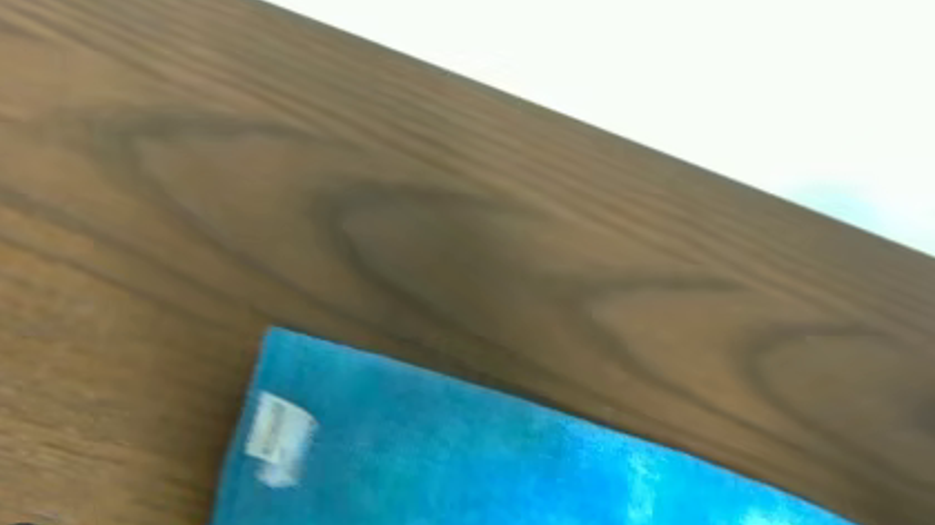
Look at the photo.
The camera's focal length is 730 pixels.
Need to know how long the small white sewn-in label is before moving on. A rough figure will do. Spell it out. Three centimetres.
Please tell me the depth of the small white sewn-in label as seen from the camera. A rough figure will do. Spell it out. Twenty-four centimetres.
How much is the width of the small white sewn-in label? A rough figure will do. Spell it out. Two centimetres.
